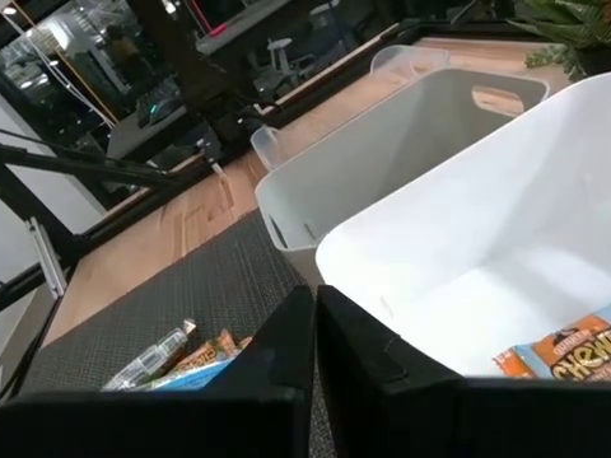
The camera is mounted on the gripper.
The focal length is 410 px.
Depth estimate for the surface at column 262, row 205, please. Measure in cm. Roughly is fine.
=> Approx. 34 centimeters.
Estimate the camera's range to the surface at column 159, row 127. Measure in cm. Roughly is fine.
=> Approx. 100 centimeters.
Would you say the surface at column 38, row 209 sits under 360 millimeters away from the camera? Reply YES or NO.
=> NO.
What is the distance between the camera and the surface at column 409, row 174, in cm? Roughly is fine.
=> Approx. 41 centimeters.
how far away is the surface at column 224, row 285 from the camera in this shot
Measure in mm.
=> Approx. 423 millimeters.
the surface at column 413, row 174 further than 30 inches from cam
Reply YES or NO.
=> NO.
